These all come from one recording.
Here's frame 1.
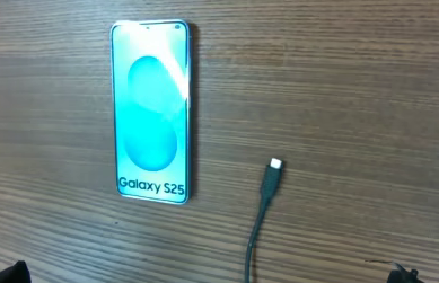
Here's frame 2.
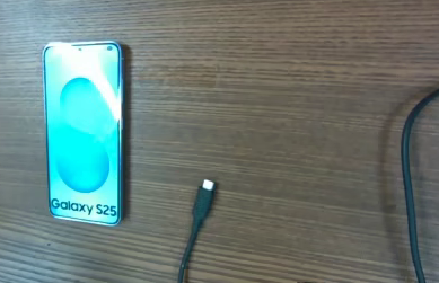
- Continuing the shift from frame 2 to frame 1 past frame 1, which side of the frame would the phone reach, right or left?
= right
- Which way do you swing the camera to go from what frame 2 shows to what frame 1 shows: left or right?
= left
